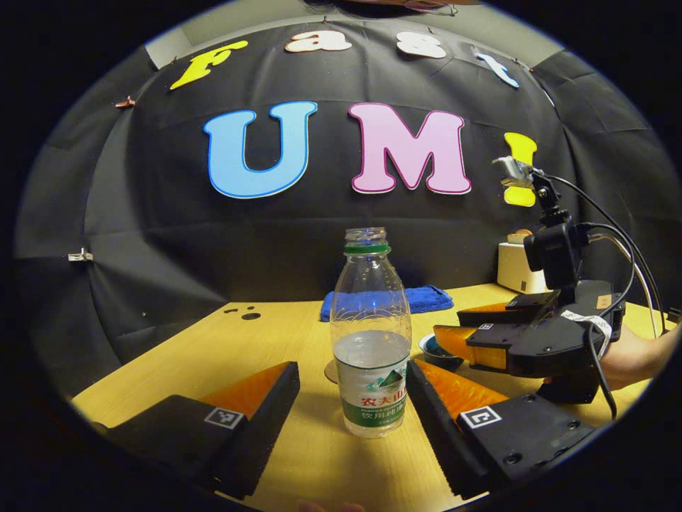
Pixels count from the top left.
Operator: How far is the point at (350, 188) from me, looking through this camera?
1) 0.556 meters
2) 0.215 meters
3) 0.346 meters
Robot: 1
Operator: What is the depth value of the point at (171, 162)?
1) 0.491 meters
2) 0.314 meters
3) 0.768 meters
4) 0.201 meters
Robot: 1
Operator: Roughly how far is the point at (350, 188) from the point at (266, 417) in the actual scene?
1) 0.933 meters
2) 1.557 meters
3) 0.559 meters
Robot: 3
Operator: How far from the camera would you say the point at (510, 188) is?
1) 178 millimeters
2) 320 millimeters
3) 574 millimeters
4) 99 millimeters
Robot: 3
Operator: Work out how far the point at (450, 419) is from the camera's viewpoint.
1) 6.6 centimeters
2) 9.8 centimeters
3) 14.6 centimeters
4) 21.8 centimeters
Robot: 1
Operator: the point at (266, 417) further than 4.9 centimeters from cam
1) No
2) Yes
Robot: 2
